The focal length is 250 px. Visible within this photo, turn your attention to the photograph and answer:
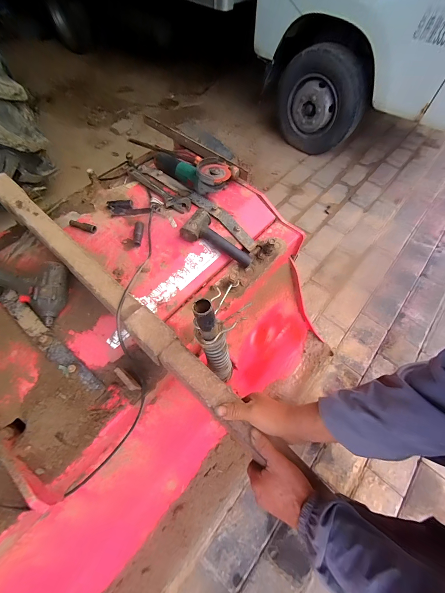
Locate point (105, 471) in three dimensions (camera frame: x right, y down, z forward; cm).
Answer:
(-29.5, 44.2, 64.2)

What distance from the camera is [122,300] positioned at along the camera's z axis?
0.534 meters

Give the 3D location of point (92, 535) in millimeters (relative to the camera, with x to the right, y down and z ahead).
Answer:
(-353, 650, 692)

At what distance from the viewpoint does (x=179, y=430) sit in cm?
79.1

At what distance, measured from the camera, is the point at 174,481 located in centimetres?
82.1

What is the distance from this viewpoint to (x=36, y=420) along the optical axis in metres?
0.515

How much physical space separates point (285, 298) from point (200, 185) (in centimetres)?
52.6

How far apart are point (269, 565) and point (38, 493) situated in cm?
82.5

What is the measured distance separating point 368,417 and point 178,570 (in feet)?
3.007

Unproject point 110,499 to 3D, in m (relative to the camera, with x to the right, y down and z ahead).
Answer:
(-0.303, 0.550, 0.690)

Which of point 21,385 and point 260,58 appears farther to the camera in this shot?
point 260,58

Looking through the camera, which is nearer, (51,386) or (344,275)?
(51,386)

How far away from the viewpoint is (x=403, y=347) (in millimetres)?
1296

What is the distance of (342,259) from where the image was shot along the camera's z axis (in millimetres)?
1558

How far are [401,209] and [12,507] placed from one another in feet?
8.311

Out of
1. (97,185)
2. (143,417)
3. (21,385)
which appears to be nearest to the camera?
(21,385)

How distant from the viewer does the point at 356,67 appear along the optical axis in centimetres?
169.2

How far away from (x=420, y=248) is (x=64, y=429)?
2.128 metres

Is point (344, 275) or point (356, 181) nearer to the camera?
point (344, 275)

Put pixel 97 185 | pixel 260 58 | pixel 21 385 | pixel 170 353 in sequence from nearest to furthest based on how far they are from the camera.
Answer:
pixel 170 353
pixel 21 385
pixel 97 185
pixel 260 58

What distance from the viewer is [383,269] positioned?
1.561 m

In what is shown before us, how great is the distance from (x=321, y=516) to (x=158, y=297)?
0.530 m

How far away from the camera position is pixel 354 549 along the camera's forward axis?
29.3cm
